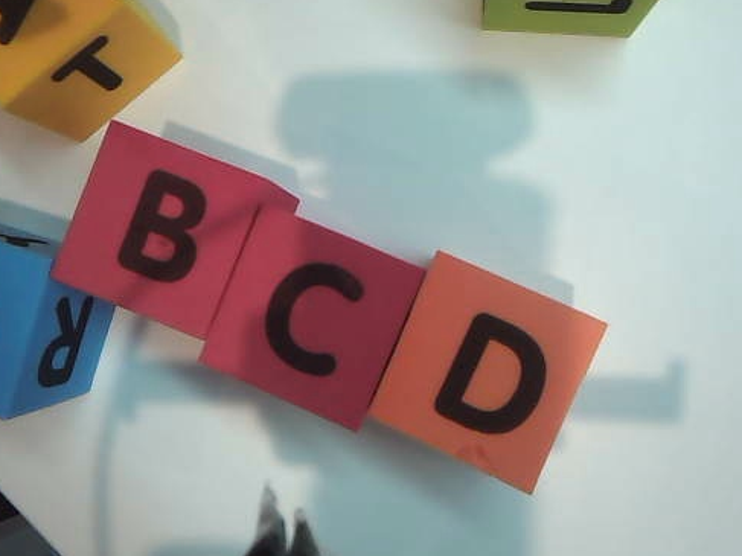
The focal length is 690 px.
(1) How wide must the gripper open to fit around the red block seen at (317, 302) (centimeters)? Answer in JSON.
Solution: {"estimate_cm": 5.0}
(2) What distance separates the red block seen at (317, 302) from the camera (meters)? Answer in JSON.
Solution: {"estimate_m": 0.196}
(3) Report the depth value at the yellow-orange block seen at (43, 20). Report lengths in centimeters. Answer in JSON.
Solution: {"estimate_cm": 20.5}
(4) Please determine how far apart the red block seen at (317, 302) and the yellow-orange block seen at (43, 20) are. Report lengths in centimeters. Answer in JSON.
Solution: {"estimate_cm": 11.6}
